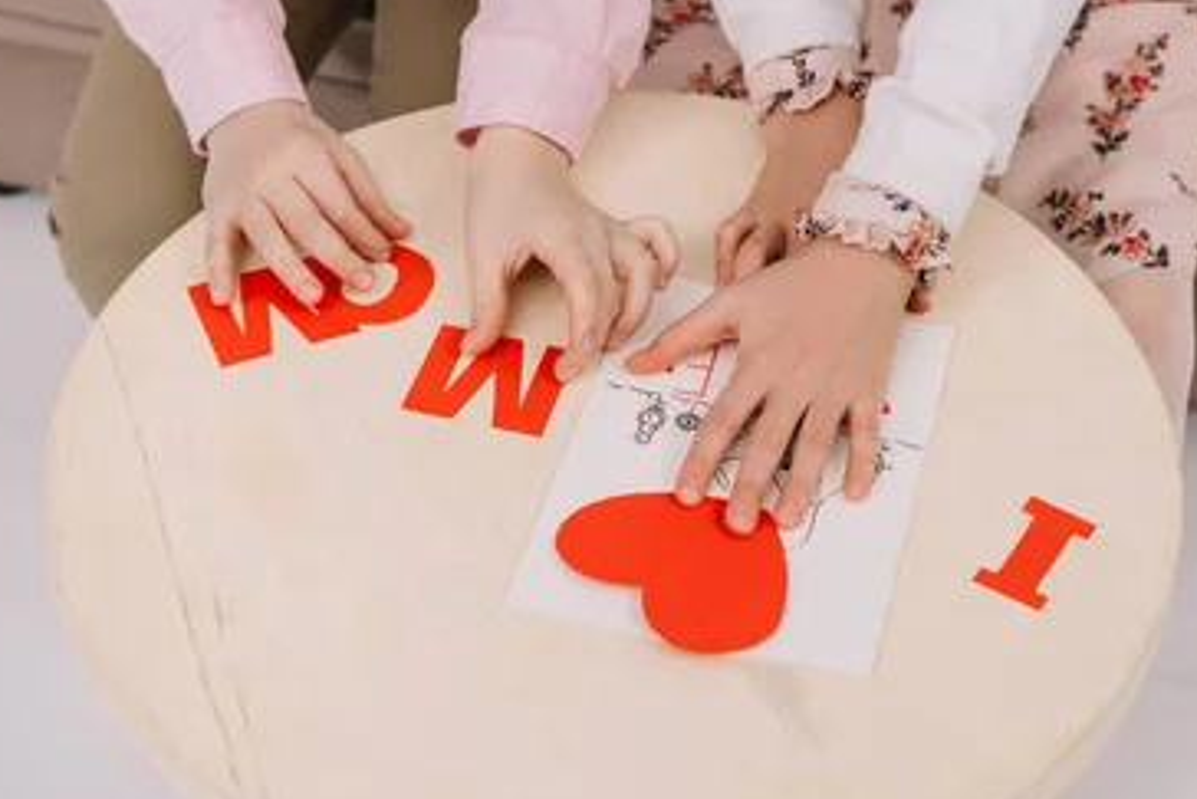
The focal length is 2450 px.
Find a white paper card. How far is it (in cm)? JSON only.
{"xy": [813, 550], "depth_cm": 102.2}
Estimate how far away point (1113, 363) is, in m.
1.100
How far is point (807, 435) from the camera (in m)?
1.052
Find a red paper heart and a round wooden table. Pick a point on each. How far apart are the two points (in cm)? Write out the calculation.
Red paper heart: at (682, 567), depth ≈ 100.9 cm
Round wooden table: at (550, 728), depth ≈ 95.6 cm
Gap in the image plane ≈ 7.6 cm
Depth gap = 100.9 - 95.6 = 5.3 cm
Distance = √(gap in the image plane² + depth gap²) = √(7.6² + 5.3²) = 9.3 cm
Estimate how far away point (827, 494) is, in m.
1.047
